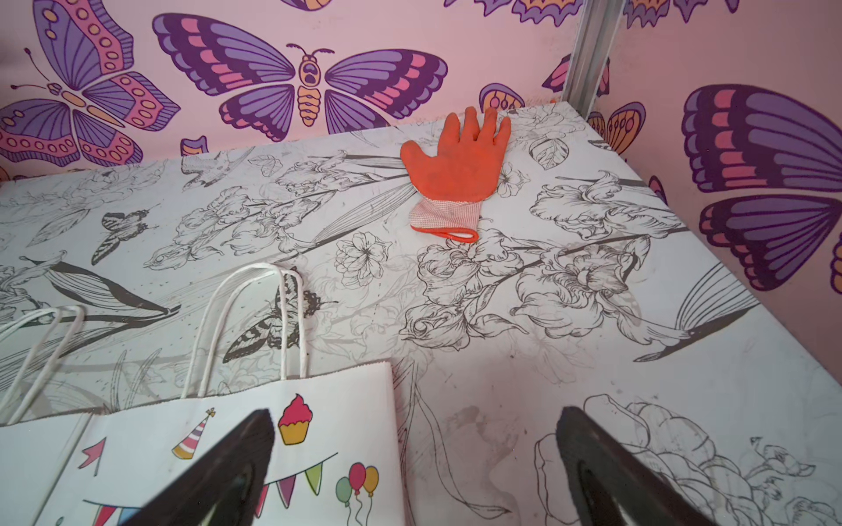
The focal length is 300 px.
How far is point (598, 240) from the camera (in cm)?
26.0
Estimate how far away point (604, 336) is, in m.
0.20
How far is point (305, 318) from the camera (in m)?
0.24
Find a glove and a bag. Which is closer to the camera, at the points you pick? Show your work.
Glove: at (454, 178), depth ≈ 32.6 cm
Bag: at (334, 450), depth ≈ 17.7 cm
Comparison: 17.7 < 32.6
Closer to the camera: bag
